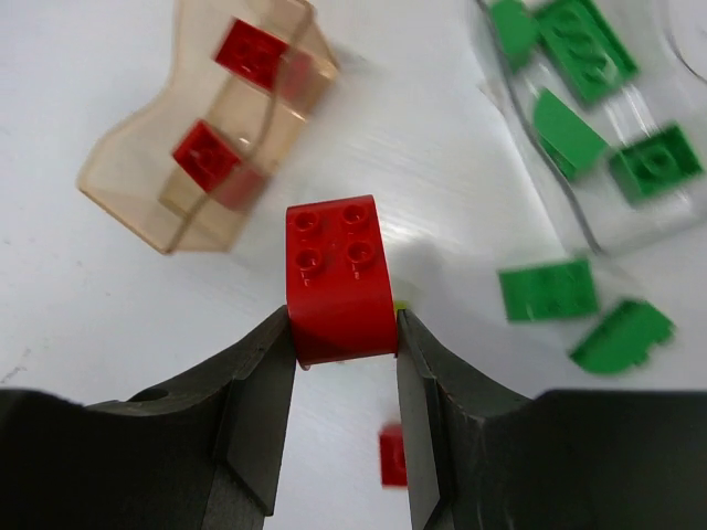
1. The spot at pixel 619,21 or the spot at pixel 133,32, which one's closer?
the spot at pixel 619,21
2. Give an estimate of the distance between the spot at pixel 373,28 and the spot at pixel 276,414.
around 26.4cm
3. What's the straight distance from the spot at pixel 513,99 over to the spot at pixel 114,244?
around 30.2cm
